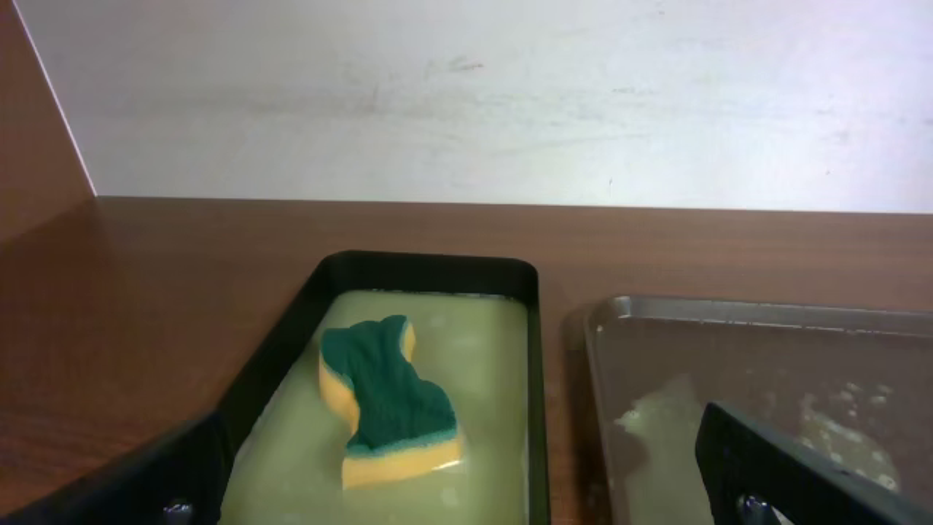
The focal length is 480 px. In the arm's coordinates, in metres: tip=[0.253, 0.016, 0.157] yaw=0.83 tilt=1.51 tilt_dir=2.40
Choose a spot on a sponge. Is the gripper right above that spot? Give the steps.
Sponge: pixel (394, 407)
Where the gripper would land: below the image
Error right in the image ≈ -0.040 m
Error up in the image ≈ 0.133 m
Image right, in the arm's axes = (cos(yaw), sin(yaw)) = (cos(0.83), sin(0.83)) = (0.675, 0.738)
Image up, in the arm's axes = (-sin(yaw), cos(yaw)) = (-0.738, 0.675)
Move = error right * image right + error up * image up = -0.040 * (0.675, 0.738) + 0.133 * (-0.738, 0.675) = (-0.125, 0.060) m
Target = tip + move = (0.253, 0.016) + (-0.125, 0.060) = (0.128, 0.076) m
Length of the move = sqrt((-0.125)^2 + 0.060^2) = 0.139 m
Lined up (within 0.02 m)? 0.139 >= 0.02, so no
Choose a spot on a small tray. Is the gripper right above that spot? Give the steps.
Small tray: pixel (821, 369)
Where the gripper would land: below the image
Error right in the image ≈ 0.265 m
Error up in the image ≈ 0.198 m
Image right, in the arm's axes = (cos(yaw), sin(yaw)) = (cos(0.83), sin(0.83)) = (0.675, 0.738)
Image up, in the arm's axes = (-sin(yaw), cos(yaw)) = (-0.738, 0.675)
Move = error right * image right + error up * image up = 0.265 * (0.675, 0.738) + 0.198 * (-0.738, 0.675) = (0.033, 0.329) m
Target = tip + move = (0.253, 0.016) + (0.033, 0.329) = (0.286, 0.345) m
Length of the move = sqrt(0.033^2 + 0.329^2) = 0.331 m
Lined up (within 0.02 m)? 0.331 >= 0.02, so no
